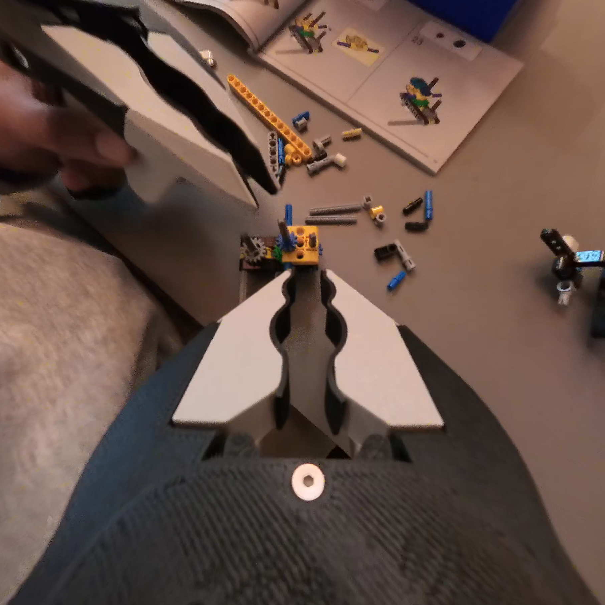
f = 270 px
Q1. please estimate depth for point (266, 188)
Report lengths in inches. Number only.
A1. 6.0

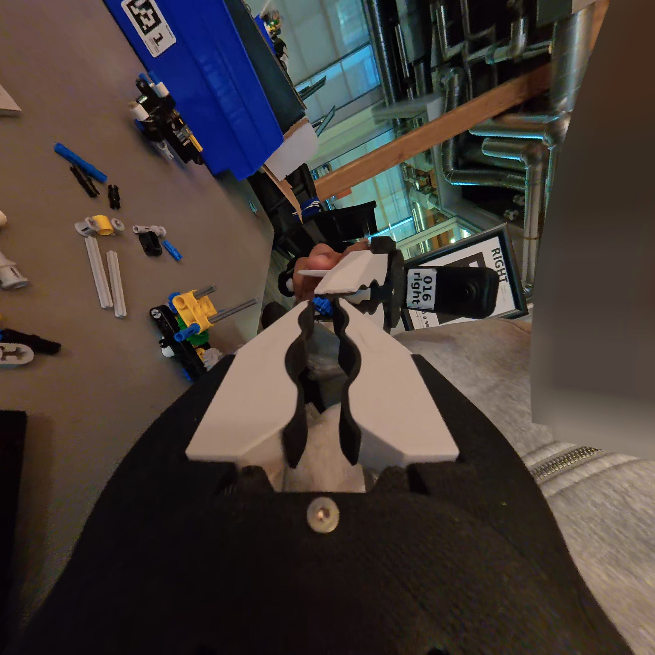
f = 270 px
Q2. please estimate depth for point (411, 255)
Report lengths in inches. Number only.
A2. 183.0

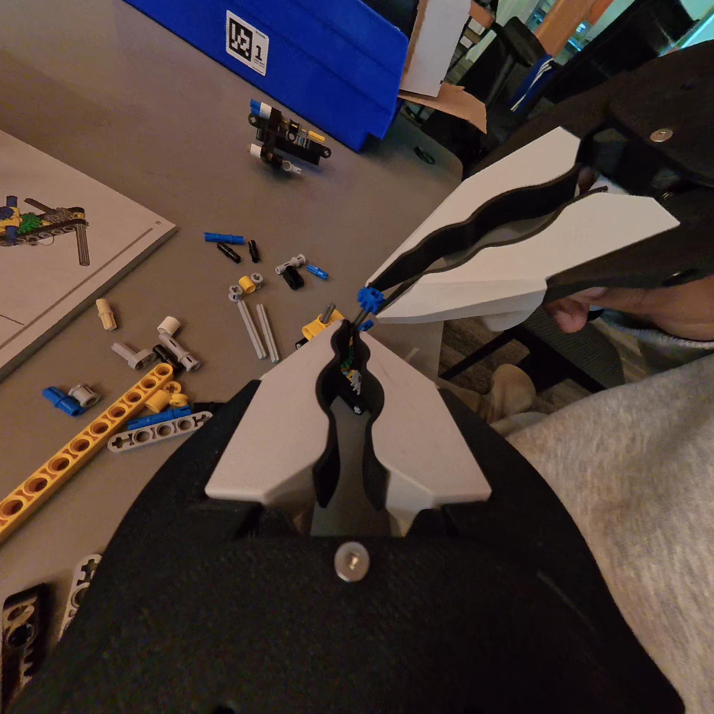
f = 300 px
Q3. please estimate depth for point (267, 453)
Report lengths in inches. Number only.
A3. 2.9

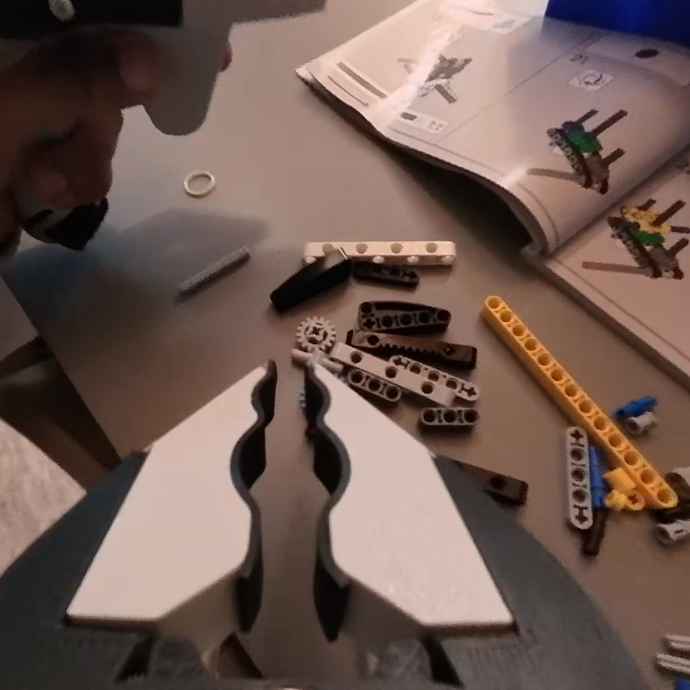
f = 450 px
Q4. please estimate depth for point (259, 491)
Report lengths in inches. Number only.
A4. 6.8

